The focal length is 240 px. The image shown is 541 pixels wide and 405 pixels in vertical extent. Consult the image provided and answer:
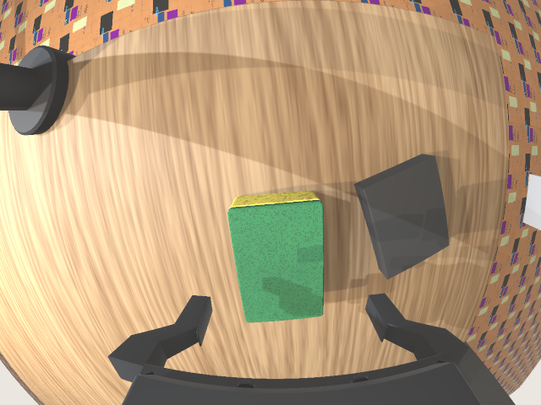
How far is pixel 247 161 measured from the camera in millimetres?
175

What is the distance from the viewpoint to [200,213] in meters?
0.18

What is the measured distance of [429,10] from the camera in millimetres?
691

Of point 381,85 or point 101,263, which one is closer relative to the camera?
point 381,85

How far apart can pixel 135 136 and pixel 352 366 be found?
32.9 cm

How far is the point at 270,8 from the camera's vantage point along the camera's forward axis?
5.69 inches

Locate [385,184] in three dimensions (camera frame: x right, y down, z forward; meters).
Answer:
(0.081, -0.013, 0.160)

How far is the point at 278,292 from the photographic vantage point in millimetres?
162

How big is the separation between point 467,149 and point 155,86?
0.28 metres

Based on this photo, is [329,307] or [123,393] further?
[123,393]

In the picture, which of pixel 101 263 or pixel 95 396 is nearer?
pixel 101 263

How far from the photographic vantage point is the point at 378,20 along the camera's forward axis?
0.479ft

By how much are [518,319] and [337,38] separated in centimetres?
274.2

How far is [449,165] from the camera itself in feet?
0.58

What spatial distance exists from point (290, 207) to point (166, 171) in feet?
0.33

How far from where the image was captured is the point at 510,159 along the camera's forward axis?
0.86 metres

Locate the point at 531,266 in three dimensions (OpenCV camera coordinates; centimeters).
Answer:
(200.8, 49.2, 106.2)
